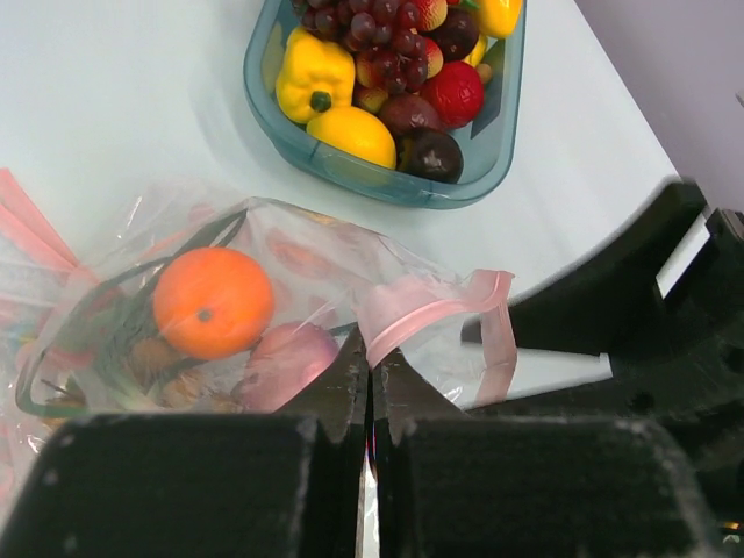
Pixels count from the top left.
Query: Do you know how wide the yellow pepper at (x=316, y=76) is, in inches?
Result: approx. 2.6 inches
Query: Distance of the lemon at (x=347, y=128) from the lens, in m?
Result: approx. 0.391 metres
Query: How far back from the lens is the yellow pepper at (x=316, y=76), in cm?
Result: approx. 39.7 centimetres
